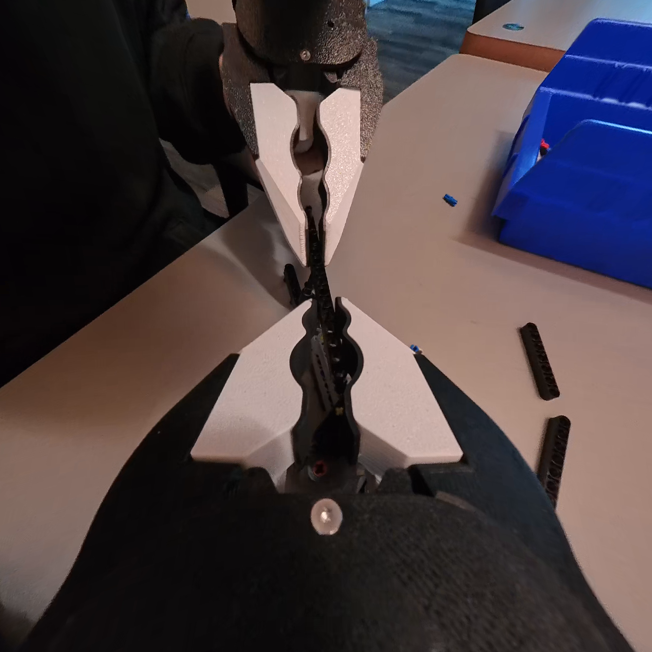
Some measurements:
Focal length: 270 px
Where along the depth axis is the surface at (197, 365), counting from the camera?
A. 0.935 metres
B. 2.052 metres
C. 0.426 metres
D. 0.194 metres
D. 0.194 metres
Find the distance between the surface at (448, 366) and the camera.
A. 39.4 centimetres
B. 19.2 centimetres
B. 19.2 centimetres
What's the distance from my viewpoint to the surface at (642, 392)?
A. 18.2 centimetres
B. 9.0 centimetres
A. 18.2 centimetres
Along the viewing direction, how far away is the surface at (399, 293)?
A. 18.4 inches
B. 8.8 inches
B. 8.8 inches
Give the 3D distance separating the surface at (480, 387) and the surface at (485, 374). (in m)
0.011 metres.
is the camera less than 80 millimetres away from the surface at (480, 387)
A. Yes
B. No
B. No
